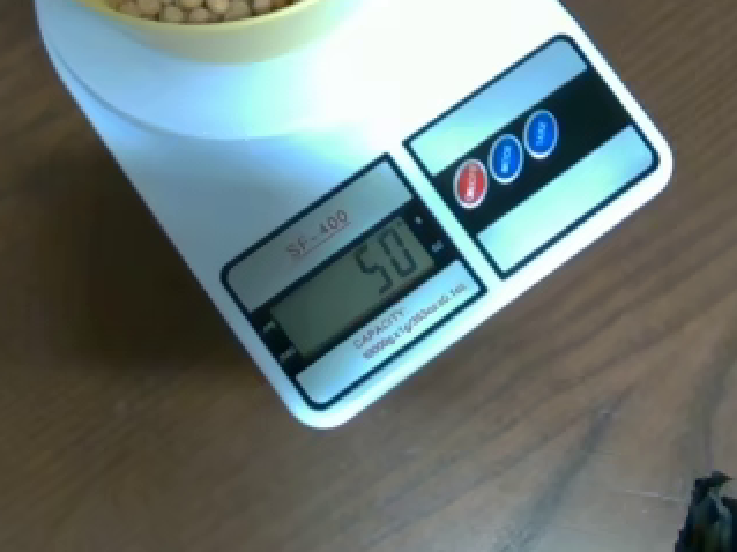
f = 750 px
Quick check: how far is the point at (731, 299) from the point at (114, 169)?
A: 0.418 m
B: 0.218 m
B
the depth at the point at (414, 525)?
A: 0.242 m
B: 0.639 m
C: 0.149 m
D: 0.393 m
A
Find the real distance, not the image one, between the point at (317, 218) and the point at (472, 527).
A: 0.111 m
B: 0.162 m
A
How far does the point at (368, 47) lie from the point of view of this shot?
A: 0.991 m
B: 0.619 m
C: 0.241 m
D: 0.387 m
C
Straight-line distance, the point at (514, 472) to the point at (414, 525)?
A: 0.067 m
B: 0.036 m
B
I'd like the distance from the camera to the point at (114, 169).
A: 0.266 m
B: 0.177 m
A
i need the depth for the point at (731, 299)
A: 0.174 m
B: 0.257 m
B
